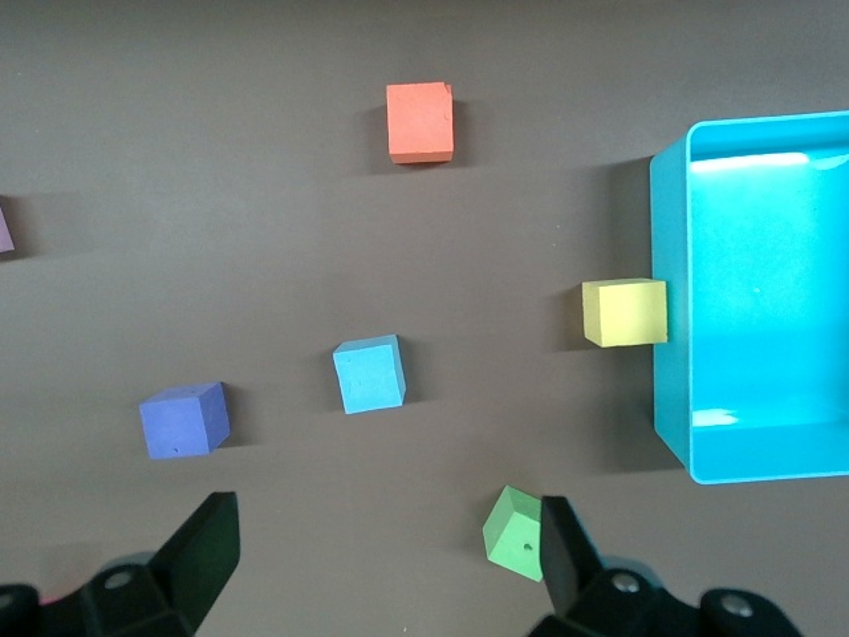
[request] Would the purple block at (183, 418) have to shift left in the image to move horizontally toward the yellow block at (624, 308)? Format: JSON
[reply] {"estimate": "no"}
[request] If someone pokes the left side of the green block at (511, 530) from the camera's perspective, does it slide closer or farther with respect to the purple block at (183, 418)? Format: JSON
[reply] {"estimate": "farther"}
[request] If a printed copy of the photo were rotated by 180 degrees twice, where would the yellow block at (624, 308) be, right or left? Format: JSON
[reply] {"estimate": "right"}
